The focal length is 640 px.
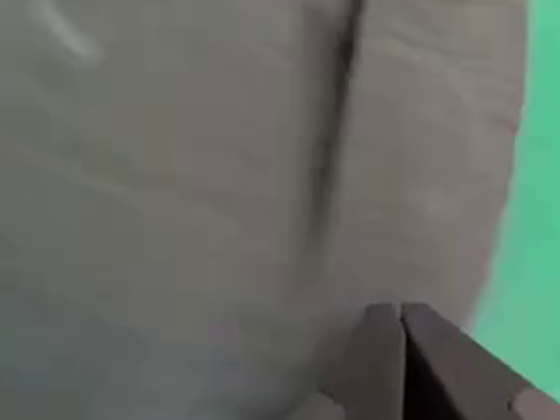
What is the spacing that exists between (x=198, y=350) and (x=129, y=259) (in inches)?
0.78

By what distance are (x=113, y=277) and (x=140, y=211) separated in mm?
12

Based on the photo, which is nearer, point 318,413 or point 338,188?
point 318,413

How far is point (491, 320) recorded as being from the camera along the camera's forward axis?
0.14 m

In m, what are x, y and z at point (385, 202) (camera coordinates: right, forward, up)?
(0.021, 0.127, 0.002)

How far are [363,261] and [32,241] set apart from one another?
0.195 feet

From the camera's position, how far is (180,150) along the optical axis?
12.0 centimetres

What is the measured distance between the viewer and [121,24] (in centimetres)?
12.4

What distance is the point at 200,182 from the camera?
0.392 ft

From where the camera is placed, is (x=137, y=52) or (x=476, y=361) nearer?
(x=476, y=361)

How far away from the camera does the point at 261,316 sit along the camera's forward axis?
116mm

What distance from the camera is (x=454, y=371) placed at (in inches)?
3.00

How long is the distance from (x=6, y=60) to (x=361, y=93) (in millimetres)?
66

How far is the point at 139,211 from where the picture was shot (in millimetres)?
116

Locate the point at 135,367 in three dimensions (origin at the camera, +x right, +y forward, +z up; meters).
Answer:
(-0.024, 0.110, -0.027)

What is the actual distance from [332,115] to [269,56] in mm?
17

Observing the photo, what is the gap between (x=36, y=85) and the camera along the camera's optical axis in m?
0.12

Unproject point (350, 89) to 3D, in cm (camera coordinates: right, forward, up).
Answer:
(1.4, 13.0, 2.4)

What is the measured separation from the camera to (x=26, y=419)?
0.346ft

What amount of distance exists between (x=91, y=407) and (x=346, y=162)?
0.210 feet

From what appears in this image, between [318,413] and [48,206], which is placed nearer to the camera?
[318,413]
